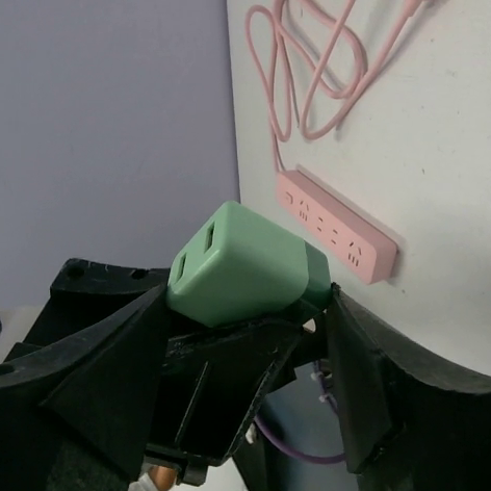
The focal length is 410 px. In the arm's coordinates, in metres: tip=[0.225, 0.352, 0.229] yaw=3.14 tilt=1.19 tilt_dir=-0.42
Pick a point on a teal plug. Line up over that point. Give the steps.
Teal plug: at (243, 269)
Going straight down, the gripper lands at: (247, 298)
Gap right in the picture ≈ 0.015 m
Gap up in the picture ≈ 0.022 m
Picture right, in the arm's axes = (cos(yaw), sin(yaw)) = (cos(3.14), sin(3.14)) = (-1.000, 0.002)
Picture up, in the arm's axes = (-sin(yaw), cos(yaw)) = (-0.002, -1.000)
Move = gap right × picture right + gap up × picture up = 0.015 × (-1.000, 0.002) + 0.022 × (-0.002, -1.000) = (-0.015, -0.022) m
Goal = tip + move = (0.225, 0.352) + (-0.015, -0.022) = (0.210, 0.330) m
Length of the move = √((-0.015)² + (-0.022)²) = 0.027 m
Lined up before the move (within 0.02 m)? 0.027 ≥ 0.02, so no
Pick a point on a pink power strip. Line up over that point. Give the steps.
Pink power strip: at (365, 250)
Going straight down, the gripper lands at: (247, 298)
Gap right in the picture ≈ -0.162 m (measured parallel to the ground, though from here the point appears right of the landing spot)
Gap up in the picture ≈ -0.100 m (measured parallel to the ground, though from here the point appears above the landing spot)
Picture right, in the arm's axes = (cos(yaw), sin(yaw)) = (cos(3.14), sin(3.14)) = (-1.000, 0.002)
Picture up, in the arm's axes = (-sin(yaw), cos(yaw)) = (-0.002, -1.000)
Move = gap right × picture right + gap up × picture up = -0.162 × (-1.000, 0.002) + (-0.100) × (-0.002, -1.000) = (0.162, 0.100) m
Goal = tip + move = (0.225, 0.352) + (0.162, 0.100) = (0.387, 0.452) m
Length of the move = √(0.162² + 0.100²) = 0.190 m
Lined up before the move (within 0.02 m)? 0.190 ≥ 0.02, so no
